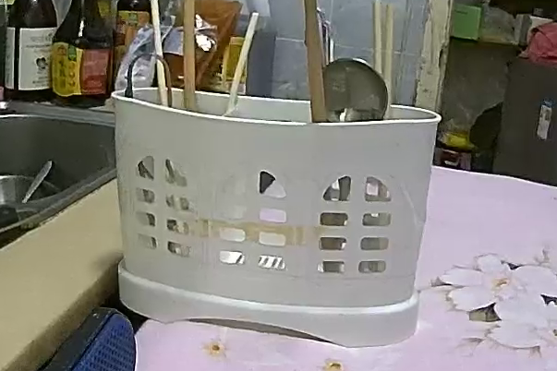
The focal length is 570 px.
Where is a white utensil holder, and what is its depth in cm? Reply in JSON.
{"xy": [274, 217], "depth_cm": 29.4}
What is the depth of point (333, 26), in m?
0.970
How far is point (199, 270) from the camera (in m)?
0.307
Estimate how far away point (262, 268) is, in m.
0.302
